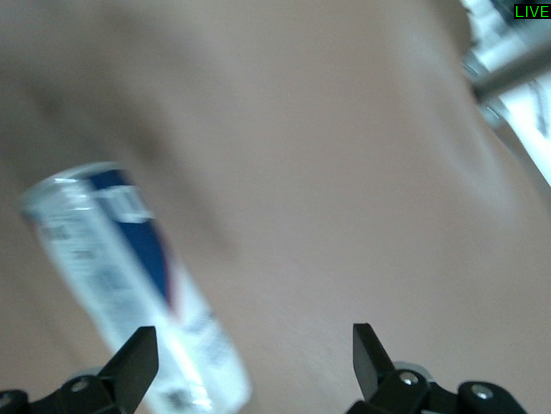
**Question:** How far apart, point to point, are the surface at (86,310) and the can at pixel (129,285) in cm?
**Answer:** Roughly 9.8 cm.

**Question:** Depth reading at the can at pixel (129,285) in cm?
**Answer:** Roughly 22.2 cm.

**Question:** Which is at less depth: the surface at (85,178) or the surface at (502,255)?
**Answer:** The surface at (85,178).

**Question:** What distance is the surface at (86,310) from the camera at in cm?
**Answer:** Roughly 28.5 cm.

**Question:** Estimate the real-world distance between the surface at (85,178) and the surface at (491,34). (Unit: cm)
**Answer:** Roughly 43.1 cm.

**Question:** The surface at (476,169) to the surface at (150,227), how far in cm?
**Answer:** Roughly 35.3 cm.

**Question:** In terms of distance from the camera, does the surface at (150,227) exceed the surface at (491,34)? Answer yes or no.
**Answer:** No.

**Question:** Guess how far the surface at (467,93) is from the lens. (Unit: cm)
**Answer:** Roughly 38.3 cm.

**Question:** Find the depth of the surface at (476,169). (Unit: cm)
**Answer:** Roughly 37.8 cm.

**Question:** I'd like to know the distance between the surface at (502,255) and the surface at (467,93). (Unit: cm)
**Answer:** Roughly 19.1 cm.

